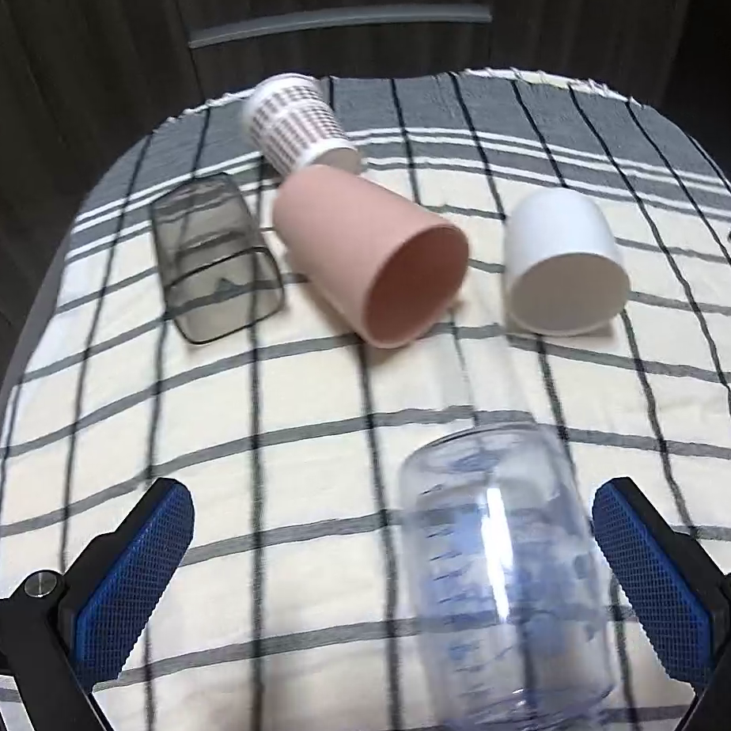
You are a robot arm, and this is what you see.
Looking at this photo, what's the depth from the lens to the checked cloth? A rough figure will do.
166 mm
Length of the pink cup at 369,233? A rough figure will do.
117 mm
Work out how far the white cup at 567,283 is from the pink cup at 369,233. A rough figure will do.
104 mm
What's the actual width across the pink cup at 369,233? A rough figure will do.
67 mm
